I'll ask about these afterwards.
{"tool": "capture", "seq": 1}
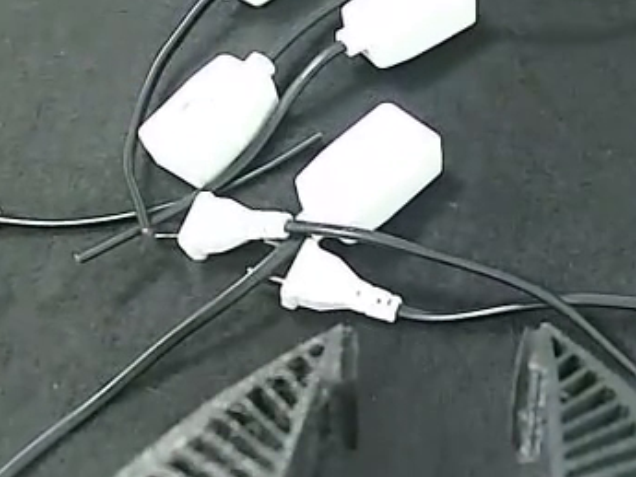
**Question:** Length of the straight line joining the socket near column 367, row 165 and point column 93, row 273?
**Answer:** 0.106 meters

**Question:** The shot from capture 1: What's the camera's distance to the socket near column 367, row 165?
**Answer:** 0.287 meters

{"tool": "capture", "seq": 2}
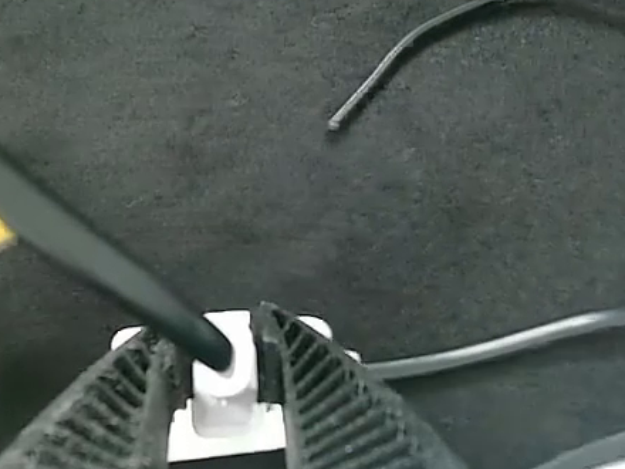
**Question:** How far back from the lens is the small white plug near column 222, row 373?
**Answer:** 0.115 meters

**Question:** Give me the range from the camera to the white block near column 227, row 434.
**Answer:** 0.121 meters

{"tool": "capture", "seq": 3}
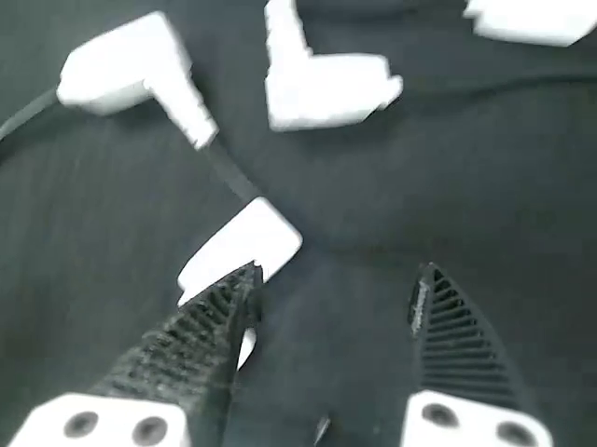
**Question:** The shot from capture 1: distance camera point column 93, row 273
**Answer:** 0.310 meters

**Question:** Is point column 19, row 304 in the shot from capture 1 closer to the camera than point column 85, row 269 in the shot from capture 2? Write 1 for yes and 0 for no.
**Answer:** 0

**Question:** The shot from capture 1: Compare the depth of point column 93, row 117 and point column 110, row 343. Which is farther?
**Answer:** point column 93, row 117

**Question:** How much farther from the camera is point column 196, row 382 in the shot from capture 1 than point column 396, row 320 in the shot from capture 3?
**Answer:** 0.081 meters

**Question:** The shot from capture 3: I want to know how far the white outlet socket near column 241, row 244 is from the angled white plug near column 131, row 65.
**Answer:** 0.094 meters

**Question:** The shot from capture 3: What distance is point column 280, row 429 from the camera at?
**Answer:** 0.200 meters

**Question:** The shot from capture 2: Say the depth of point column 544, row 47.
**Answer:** 0.198 meters

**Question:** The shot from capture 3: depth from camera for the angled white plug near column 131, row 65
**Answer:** 0.190 meters

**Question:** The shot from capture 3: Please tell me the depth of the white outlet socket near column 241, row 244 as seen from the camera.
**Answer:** 0.185 meters

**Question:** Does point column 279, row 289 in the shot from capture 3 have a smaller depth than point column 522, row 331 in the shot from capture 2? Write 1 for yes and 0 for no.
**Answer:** 0

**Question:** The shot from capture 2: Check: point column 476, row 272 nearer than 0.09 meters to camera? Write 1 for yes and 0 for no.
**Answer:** 0

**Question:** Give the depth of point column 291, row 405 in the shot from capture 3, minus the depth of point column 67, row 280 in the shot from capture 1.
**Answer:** -0.110 meters

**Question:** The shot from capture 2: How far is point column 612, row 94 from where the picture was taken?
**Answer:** 0.197 meters

